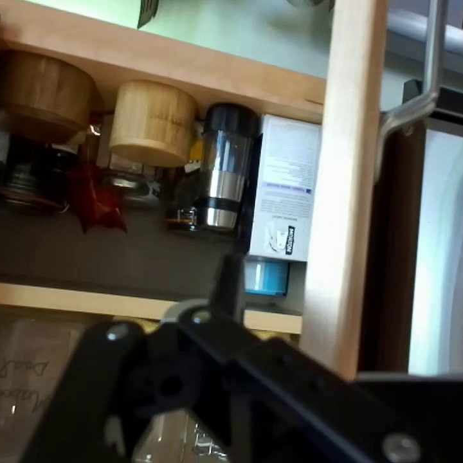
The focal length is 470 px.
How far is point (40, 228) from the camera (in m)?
0.683
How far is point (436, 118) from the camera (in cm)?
46.5
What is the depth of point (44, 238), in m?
0.684
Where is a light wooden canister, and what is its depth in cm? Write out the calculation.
Position in the image: (152, 130)
Edge pixels: (114, 117), (191, 130)
Span in pixels = sqrt((191 - 114)**2 + (130 - 117)**2) = 78 px
True span ~ 8.2 cm
Distance = focal length * true span / span in pixels = 470 * 8.2 / 78 = 49.4 cm
